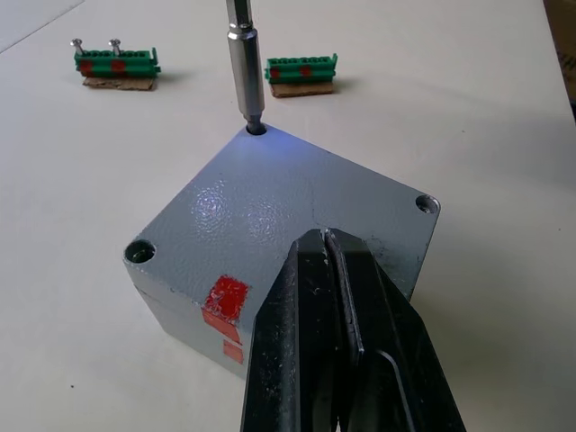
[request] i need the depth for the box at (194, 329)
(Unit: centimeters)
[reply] about 11.5 cm
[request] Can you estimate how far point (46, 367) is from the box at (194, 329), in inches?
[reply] about 2.6 in
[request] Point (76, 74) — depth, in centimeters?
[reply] about 23.0 cm
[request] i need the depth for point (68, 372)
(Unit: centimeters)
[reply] about 13.1 cm
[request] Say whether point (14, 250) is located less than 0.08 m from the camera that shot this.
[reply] no
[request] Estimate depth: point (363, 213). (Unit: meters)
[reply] about 0.111 m
